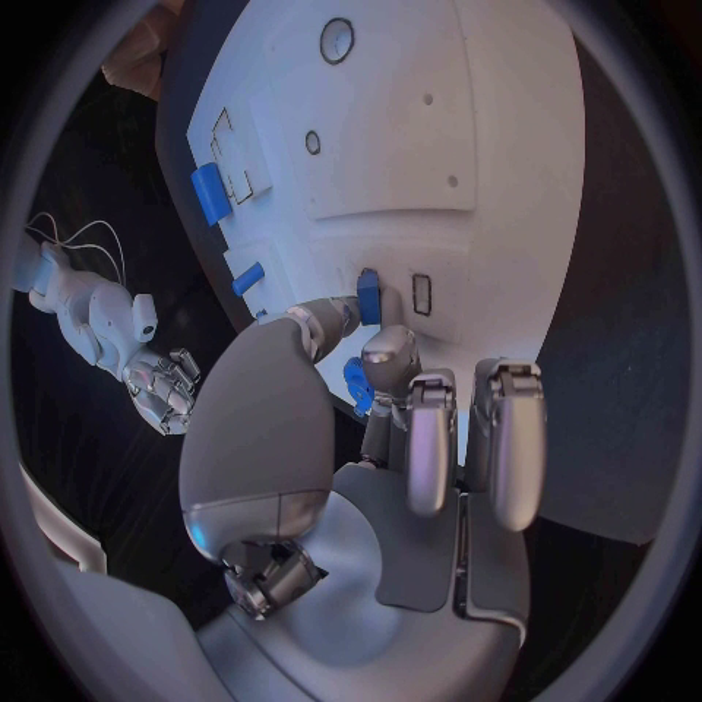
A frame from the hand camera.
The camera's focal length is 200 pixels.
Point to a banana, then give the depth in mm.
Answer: I'd need a view that shows the banana, and this one doesn't.
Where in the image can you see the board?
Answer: (483,161)
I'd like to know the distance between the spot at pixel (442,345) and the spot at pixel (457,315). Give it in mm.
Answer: 30 mm
